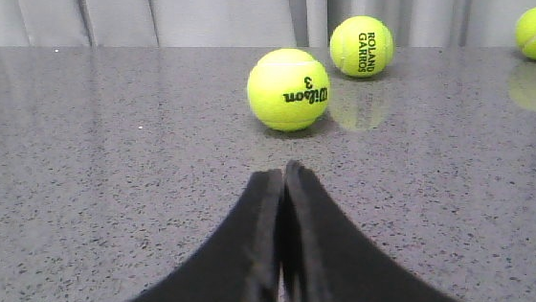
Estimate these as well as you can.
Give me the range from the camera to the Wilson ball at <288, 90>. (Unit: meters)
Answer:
0.361 meters
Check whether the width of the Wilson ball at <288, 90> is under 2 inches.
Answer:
no
